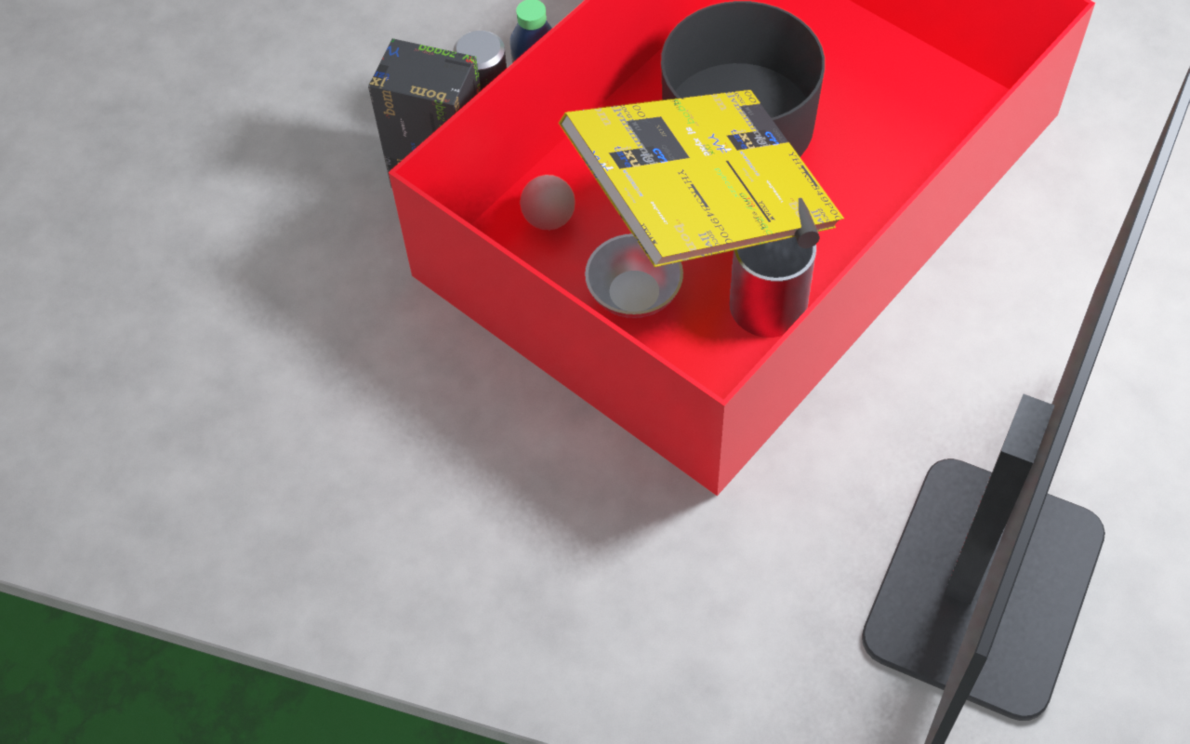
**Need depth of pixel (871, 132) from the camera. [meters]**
1.7

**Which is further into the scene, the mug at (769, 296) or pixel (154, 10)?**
pixel (154, 10)

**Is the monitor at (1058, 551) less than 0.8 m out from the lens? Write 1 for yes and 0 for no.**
0

